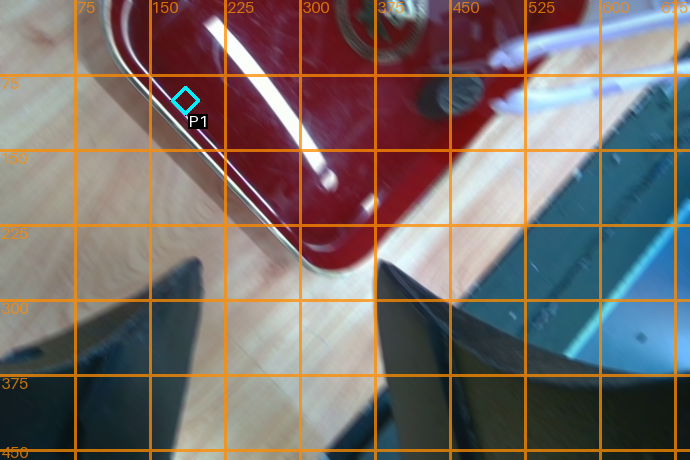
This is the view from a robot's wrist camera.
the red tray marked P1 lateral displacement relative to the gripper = left by 45 mm
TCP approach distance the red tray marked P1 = 79 mm
